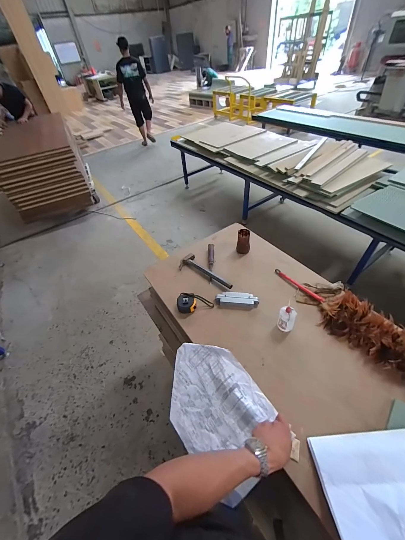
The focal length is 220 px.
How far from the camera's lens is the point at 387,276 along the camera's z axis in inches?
74.59

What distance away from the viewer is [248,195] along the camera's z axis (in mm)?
2395

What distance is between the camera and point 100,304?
79.40 inches

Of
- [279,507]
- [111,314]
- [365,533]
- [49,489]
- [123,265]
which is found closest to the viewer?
[365,533]

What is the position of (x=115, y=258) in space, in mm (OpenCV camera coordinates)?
(-903, -119, 2325)

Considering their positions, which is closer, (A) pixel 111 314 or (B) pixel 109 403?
(B) pixel 109 403

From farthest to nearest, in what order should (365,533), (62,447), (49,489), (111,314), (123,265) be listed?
(123,265), (111,314), (62,447), (49,489), (365,533)

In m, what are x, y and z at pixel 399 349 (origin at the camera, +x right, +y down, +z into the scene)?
(0.578, 0.232, 0.655)

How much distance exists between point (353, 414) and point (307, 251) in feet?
6.412

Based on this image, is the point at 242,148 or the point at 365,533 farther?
the point at 242,148

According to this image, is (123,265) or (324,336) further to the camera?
(123,265)

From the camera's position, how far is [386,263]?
1.918 m

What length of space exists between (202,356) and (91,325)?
147.7 centimetres

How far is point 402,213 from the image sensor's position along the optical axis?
5.049ft

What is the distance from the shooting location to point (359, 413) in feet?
2.016

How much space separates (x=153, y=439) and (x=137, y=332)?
729 millimetres

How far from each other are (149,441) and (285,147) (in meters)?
2.575

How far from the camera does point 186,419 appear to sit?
706 mm

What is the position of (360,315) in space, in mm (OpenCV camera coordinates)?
(523, 150, 739)

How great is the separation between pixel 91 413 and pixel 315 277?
156.3 centimetres

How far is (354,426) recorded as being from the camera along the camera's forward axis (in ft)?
1.945

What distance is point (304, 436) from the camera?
1.943ft

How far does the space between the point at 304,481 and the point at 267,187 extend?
204.6 centimetres
